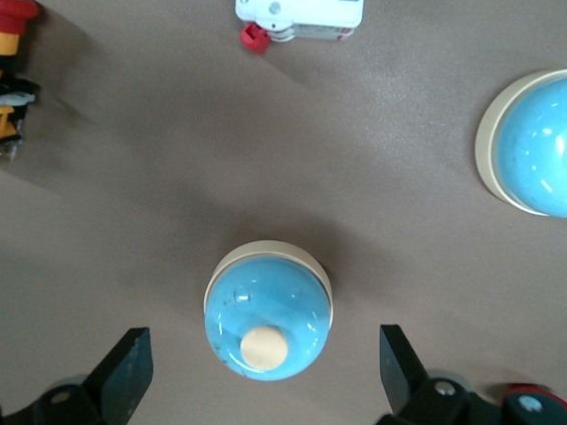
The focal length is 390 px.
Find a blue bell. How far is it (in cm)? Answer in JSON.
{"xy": [268, 312], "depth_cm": 16.4}
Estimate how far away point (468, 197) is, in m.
0.184
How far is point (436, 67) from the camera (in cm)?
17.0
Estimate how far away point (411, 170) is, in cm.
18.2
